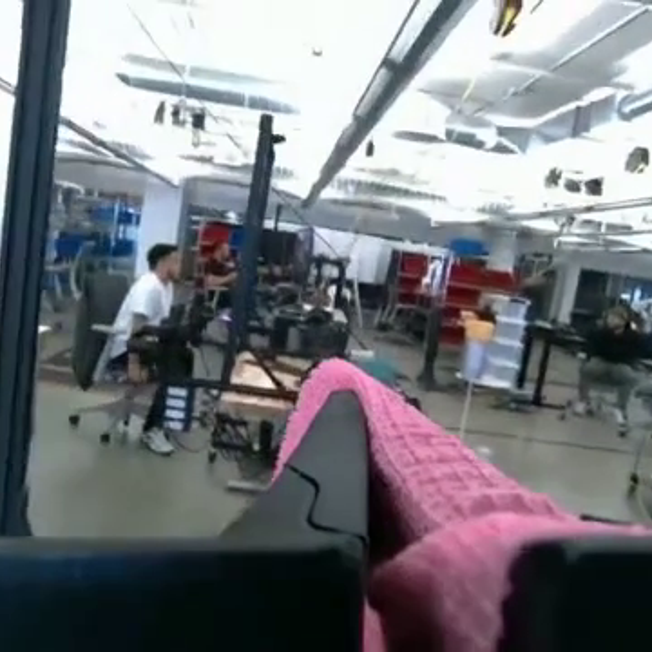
Question: How far is the fabric at (455,517) from the end of the gripper fingers? Use meters. Round it.
Answer: Estimated at 0.05 metres.

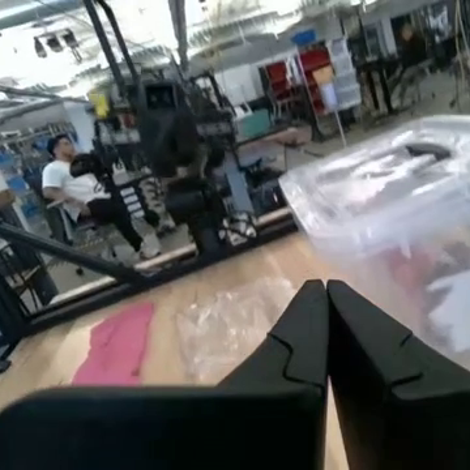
Question: How far is the box at (434,209) from the end of the gripper fingers? Use meters. Round it.
Answer: Estimated at 0.16 metres.

